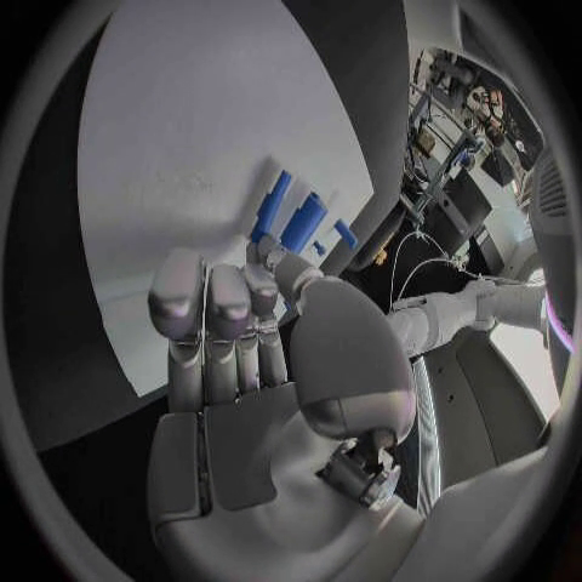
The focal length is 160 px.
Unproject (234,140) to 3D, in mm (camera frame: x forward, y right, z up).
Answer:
(76, -30, 70)

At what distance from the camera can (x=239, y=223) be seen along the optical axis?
12.9 cm

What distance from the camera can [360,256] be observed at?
4.531ft

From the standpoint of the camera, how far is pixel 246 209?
12.2cm

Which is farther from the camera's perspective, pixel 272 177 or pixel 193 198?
pixel 272 177

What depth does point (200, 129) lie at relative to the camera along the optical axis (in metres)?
0.060

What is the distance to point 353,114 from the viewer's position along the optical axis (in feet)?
0.372

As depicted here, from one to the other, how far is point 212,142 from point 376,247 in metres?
1.530

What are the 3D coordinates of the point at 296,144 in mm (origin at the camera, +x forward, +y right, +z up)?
(105, 7, 89)

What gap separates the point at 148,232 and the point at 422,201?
138.7 cm

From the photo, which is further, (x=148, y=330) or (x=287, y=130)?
(x=148, y=330)

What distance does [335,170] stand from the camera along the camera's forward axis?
157 millimetres

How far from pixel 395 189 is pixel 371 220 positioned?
0.379 feet

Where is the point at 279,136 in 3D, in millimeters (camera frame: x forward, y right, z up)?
(92, -5, 83)

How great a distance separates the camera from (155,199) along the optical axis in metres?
0.069

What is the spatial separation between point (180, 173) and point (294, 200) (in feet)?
0.350

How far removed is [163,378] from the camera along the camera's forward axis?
21.4cm

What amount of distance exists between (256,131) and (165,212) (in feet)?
0.223

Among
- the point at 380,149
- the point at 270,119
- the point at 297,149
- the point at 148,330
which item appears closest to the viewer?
the point at 270,119

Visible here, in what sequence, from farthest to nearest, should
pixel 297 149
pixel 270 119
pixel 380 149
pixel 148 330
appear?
pixel 380 149
pixel 148 330
pixel 297 149
pixel 270 119

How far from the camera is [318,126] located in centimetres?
10.2

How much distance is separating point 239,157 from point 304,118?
5.3 cm

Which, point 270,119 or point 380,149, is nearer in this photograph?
point 270,119
